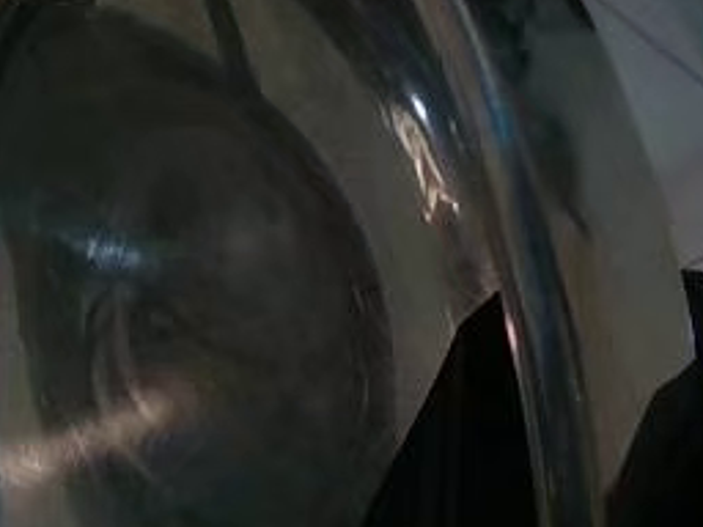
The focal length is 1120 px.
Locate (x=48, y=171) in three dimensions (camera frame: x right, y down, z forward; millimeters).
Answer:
(-38, -12, 145)

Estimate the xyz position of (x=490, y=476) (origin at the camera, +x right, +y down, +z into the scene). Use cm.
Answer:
(0.9, 1.4, 7.2)

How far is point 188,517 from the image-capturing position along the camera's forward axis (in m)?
0.140

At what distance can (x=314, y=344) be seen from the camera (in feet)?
0.405

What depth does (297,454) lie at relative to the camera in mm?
128

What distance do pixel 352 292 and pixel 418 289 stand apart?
10mm

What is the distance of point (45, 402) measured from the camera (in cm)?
15.1

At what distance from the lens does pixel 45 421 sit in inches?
5.97

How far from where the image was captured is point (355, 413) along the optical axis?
121mm

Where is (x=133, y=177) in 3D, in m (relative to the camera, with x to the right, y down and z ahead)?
(-0.026, -0.011, 0.136)

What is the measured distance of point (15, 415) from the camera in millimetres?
154

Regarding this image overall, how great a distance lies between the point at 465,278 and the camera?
10.4cm

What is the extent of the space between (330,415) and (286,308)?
0.013 metres

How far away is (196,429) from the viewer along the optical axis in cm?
13.7
